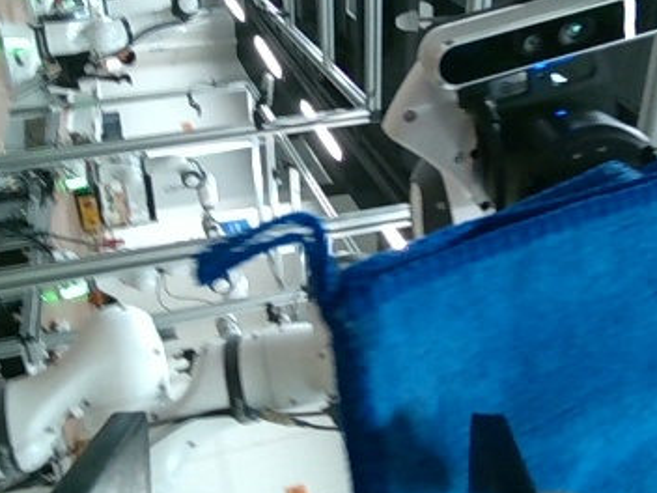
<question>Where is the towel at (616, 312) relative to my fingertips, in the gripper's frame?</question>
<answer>right by 7.4 centimetres / up by 3.3 centimetres / forward by 1.3 centimetres</answer>
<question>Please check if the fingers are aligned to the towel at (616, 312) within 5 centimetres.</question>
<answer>nope</answer>
